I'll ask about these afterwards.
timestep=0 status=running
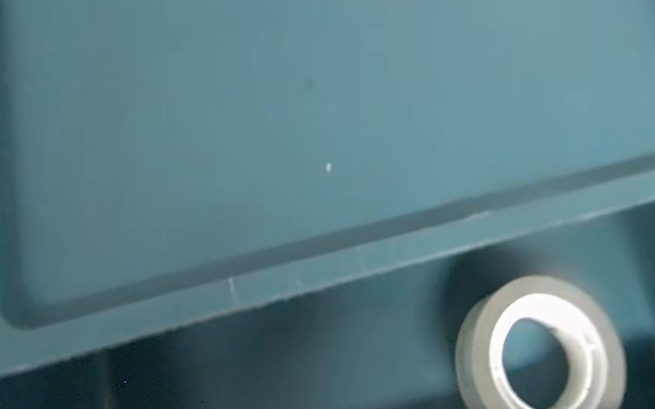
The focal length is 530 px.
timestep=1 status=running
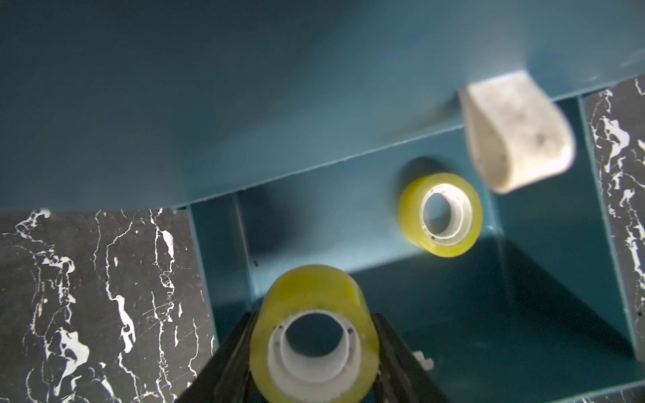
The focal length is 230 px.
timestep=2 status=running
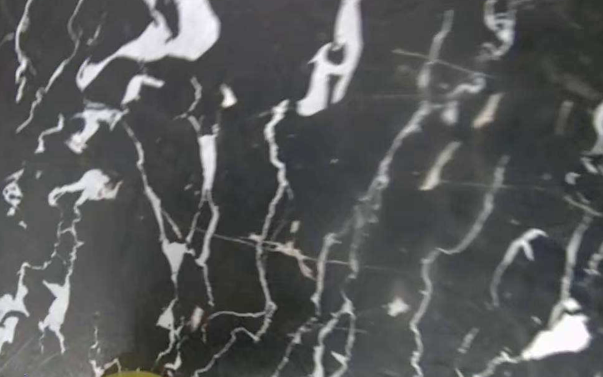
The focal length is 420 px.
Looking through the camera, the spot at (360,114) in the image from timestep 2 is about 5.8 inches away.
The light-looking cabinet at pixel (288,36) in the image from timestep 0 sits 4.9 inches from the camera.
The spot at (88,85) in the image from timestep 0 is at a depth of 4.7 inches.
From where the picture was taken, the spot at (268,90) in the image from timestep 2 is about 5.6 inches away.
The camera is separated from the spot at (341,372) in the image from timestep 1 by 3.1 inches.
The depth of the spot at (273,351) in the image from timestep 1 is 3.1 inches.
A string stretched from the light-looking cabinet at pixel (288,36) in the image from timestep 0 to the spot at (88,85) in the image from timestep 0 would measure 1.8 inches.
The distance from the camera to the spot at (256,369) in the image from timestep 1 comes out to 2.9 inches.
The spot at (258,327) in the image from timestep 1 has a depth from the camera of 3.0 inches.
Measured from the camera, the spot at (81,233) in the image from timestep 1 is 8.9 inches away.
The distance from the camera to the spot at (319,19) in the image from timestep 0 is 5.0 inches.
